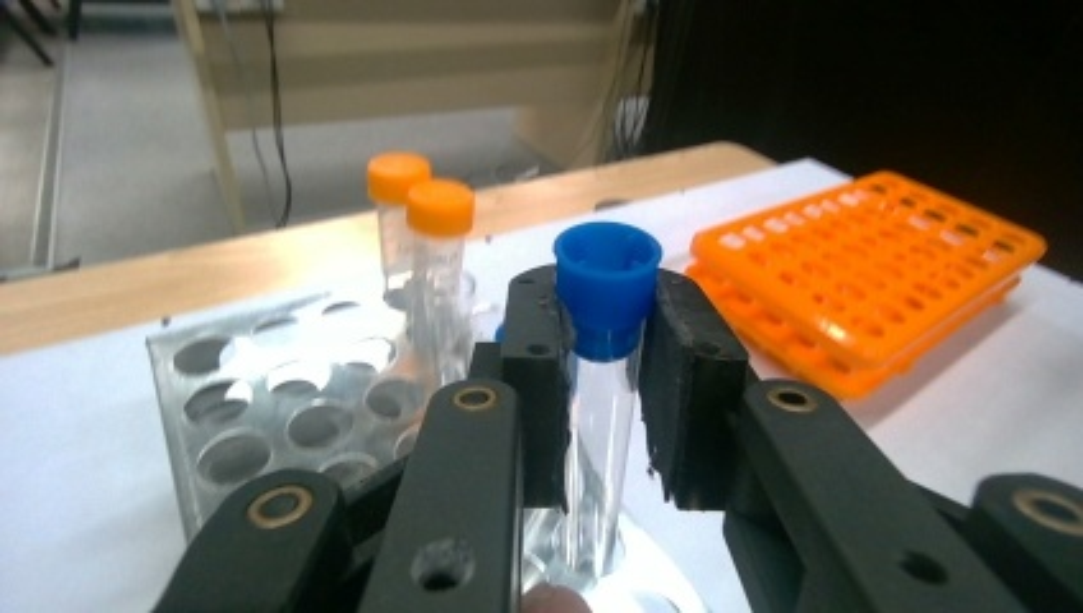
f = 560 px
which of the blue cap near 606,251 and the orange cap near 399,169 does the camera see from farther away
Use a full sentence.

Checking the blue cap near 606,251 against the orange cap near 399,169, the farther from the camera turns out to be the orange cap.

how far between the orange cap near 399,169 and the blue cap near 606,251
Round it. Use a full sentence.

In the real scene, the orange cap near 399,169 and the blue cap near 606,251 are separated by 10 cm, point to point.

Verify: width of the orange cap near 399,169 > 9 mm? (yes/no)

Yes.

